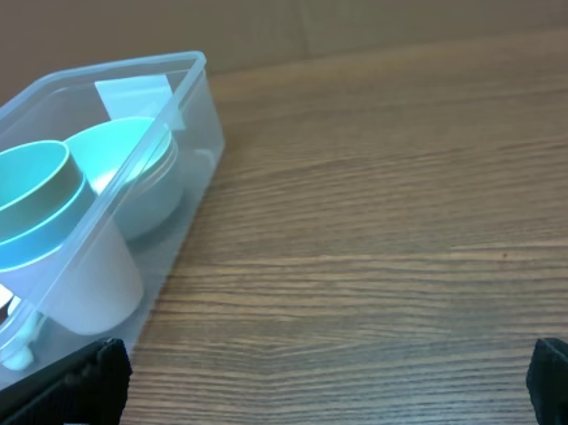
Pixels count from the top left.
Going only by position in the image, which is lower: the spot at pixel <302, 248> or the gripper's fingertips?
In the image, the gripper's fingertips appear lower than the spot at pixel <302, 248>.
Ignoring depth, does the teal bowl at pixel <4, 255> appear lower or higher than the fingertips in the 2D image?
The teal bowl at pixel <4, 255> is higher in the 2D image.
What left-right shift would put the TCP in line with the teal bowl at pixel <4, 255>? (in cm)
Around 17.0 cm left.
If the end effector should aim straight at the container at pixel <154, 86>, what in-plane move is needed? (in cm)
Approximately 17.2 cm left and 0.8 cm up.
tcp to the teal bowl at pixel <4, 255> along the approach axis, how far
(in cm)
Approximately 11.9 cm.
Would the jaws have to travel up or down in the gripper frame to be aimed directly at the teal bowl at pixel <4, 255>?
Shift down.
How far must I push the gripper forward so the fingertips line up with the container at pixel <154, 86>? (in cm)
About 36.2 cm, forward only.
